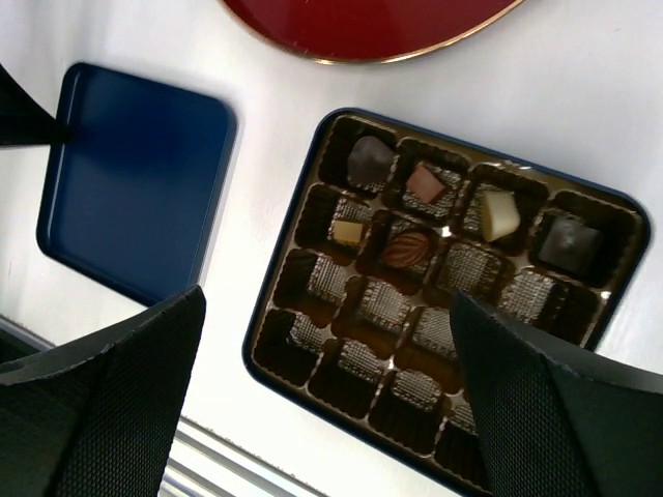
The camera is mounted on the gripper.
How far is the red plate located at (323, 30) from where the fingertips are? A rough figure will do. 22 centimetres
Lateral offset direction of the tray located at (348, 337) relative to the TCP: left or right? right
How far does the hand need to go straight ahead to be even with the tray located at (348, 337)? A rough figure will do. 4 centimetres
